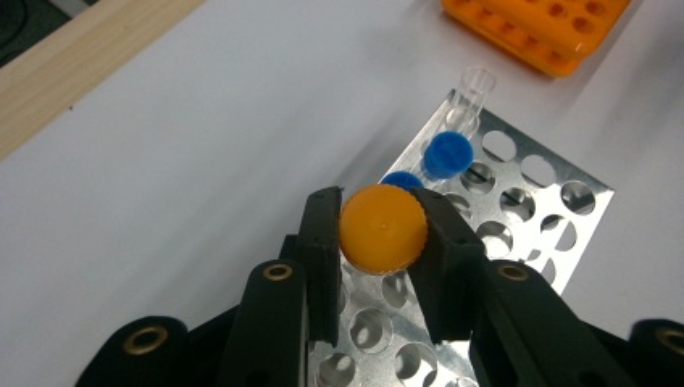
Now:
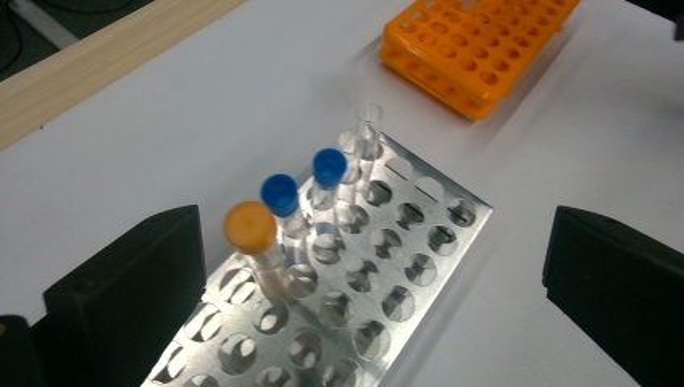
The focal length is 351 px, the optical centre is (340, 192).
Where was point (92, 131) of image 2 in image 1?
[125, 110]
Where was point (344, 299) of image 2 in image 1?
hidden
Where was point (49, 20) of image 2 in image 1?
out of view
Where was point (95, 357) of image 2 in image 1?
on the gripper
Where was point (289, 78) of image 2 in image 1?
[337, 36]
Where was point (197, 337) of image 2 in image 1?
hidden
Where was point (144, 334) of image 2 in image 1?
on the gripper
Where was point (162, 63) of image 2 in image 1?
[191, 26]
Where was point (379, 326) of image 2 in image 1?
hidden
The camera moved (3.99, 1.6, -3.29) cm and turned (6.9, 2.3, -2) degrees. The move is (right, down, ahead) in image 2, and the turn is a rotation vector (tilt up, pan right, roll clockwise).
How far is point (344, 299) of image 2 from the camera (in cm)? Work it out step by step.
In image 1: hidden, so can't triangulate
Estimated depth ≈ 18.4 cm
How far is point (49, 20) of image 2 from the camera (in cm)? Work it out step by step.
In image 1: out of view, so can't triangulate
Estimated depth ≈ 125.1 cm
